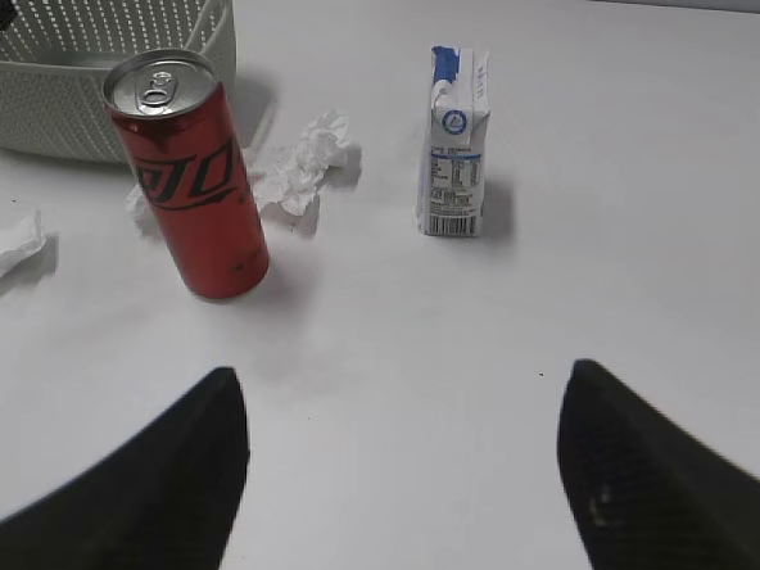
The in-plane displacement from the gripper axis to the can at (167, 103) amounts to 106 mm to the left and 29 mm up.
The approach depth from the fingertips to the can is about 203 mm.
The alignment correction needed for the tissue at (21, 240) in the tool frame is 238 mm to the left and 67 mm down.
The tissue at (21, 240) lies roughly 376 mm from the fingertips.
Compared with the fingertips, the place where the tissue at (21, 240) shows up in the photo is higher.
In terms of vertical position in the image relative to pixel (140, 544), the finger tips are further up.
